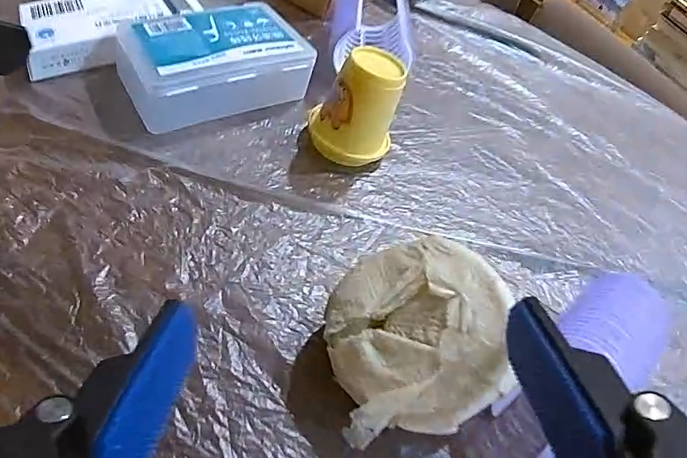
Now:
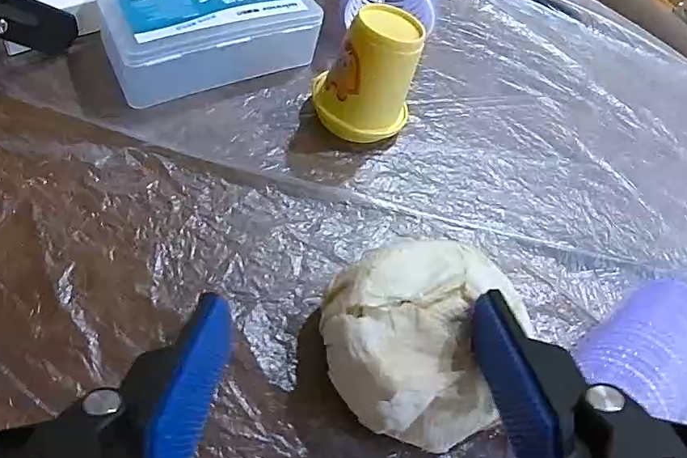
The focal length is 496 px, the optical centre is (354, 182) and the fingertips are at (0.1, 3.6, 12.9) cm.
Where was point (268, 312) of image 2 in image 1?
[281, 306]
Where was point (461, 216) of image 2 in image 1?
[438, 227]
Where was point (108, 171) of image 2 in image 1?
[133, 188]
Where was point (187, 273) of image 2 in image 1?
[209, 274]
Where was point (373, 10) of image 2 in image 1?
[363, 52]
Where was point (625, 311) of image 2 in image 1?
[582, 307]
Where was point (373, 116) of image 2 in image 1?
[363, 143]
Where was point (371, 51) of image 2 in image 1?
[363, 87]
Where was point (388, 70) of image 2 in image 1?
[376, 104]
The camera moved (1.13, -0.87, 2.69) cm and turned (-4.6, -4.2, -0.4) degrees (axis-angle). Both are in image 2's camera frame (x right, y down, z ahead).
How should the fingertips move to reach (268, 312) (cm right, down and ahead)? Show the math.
Match in image 1: (281, 306)
Lens distortion: small
With the camera's turn undone = (281, 306) rotated by (4.6, 4.2, 0.4) degrees = (318, 263)
Shift in x = 318 - 268 = 50 px
Pixels from centre = 318 - 354 = -36 px
Depth = (focal length * move right - pixels from centre * move ahead) / shift = (496 * 1.13 - (-36) * 2.69) / 50 = (560.48 - (-96.84)) / 50 = 657.32 / 50 = 13.1 cm
Right of the camera ~ -2.3 cm
Down from the camera ~ 3.6 cm
From the fingertips = (right, down, depth) - fingertips = (-2.3, 3.6, 13.1) - (0.1, 3.6, 12.9) = (-2.4, 0.0, 0.2) cm
Between the fingers? maybe
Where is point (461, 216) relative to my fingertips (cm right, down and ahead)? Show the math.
Match in image 1: (438, 227)
Lens distortion: small
With the camera's turn undone = (438, 227) rotated by (4.6, 4.2, 0.4) degrees = (475, 188)
Shift in y = 188 - 216 = -28 px
Pixels from centre = 188 - 182 = 6 px
Depth = (focal length * move down - pixels from centre * move ahead) / shift = (496 * (-0.87) - 6 * 2.69) / (-28) = (-431.52 - 16.14) / (-28) = -447.66 / (-28) = 16.0 cm
Right of the camera = (x - centre x) * depth / focal length = (461 - 354) * 16.0 / 496 = 3.5 cm
Down from the camera = (y - centre y) * depth / focal length = (216 - 182) * 16.0 / 496 = 1.1 cm
From the fingertips = (right, down, depth) - fingertips = (3.5, 1.1, 16.0) - (0.1, 3.6, 12.9) = (3.4, -2.5, 3.1) cm
Between the fingers? no
